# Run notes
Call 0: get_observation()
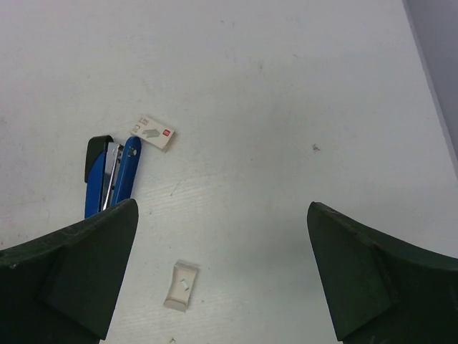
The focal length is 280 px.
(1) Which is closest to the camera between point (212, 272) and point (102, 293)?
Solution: point (102, 293)
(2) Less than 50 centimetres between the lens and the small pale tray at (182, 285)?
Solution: yep
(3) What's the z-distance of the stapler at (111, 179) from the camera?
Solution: 35.9 centimetres
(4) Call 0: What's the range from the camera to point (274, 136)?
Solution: 39.2 centimetres
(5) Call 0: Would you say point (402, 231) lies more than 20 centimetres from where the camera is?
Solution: yep
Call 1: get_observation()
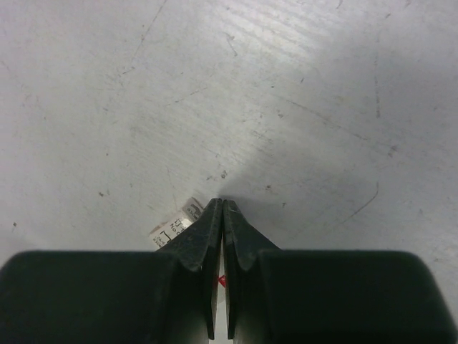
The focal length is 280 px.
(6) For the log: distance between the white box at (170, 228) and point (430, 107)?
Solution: 14.0 centimetres
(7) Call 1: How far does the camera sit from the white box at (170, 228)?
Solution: 16.7 centimetres
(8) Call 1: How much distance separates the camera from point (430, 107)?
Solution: 10.8 centimetres
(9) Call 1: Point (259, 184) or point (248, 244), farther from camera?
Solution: point (259, 184)
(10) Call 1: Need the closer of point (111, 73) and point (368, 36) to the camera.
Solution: point (368, 36)
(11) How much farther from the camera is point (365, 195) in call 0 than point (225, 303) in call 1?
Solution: 20.5 centimetres
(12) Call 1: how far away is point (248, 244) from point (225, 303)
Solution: 10.8 centimetres
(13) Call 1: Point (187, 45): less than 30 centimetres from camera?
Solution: yep
